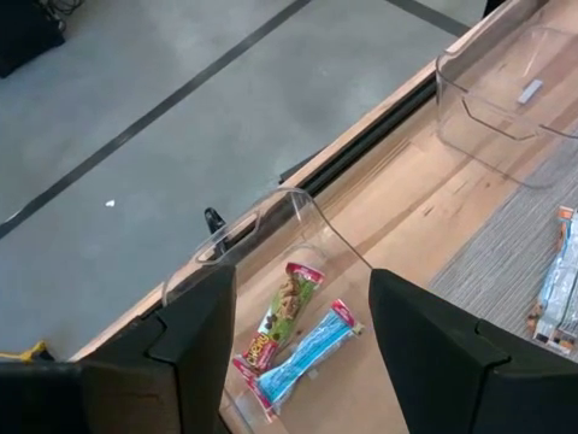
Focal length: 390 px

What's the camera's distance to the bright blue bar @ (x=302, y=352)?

39 centimeters.

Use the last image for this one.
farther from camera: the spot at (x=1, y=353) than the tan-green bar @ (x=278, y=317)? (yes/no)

Yes.

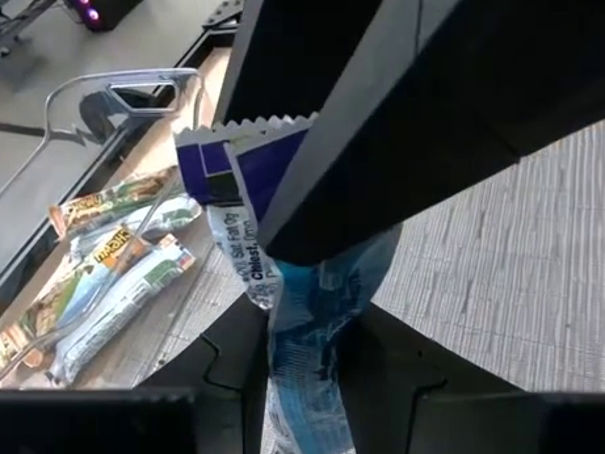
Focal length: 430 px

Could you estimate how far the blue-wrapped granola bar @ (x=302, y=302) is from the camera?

Looks like 8 centimeters.

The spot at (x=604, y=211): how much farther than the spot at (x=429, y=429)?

Just about 22 centimeters.

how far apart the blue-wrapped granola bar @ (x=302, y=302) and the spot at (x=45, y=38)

Approximately 407 centimeters.

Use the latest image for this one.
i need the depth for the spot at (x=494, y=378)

Approximately 7 centimeters.

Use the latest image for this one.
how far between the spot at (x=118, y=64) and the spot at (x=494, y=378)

roughly 305 centimeters

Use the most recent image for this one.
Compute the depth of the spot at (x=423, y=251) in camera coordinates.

That's 29 centimeters.

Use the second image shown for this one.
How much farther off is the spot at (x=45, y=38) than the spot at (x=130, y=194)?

287 centimeters, approximately.

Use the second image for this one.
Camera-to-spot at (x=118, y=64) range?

Estimated at 265 centimeters.

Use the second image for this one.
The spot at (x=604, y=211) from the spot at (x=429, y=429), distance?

28 centimeters or so.

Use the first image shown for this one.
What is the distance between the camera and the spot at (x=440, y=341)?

Roughly 7 centimeters from the viewpoint.

